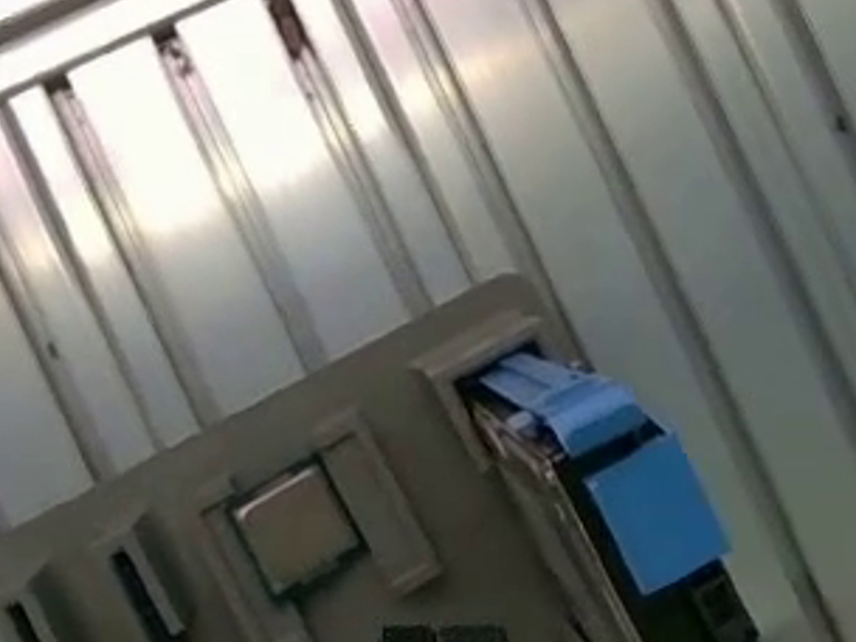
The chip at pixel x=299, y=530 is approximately 31 mm in width.
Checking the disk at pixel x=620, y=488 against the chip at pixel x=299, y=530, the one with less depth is the disk.
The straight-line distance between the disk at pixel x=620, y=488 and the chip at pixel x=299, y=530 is 162 mm.
